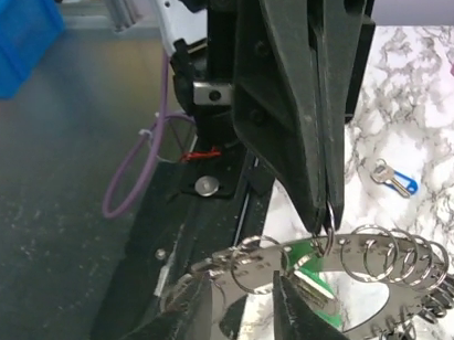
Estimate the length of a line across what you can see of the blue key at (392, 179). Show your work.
Physical size ~ 5.6 cm
Endpoints: (374, 168), (414, 194)
Apparent size = sqrt((414 - 374)**2 + (194 - 168)**2) = 48 px
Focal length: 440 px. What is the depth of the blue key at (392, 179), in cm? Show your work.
Depth = focal length * physical size / apparent size = 440 * 5.6 / 48 = 51.3 cm
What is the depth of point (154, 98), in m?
0.640
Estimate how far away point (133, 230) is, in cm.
51.1
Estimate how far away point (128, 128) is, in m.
0.611
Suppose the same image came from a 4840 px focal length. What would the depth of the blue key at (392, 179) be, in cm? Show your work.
Depth = focal length * physical size / apparent size = 4840 * 5.6 / 48 = 564.7 cm
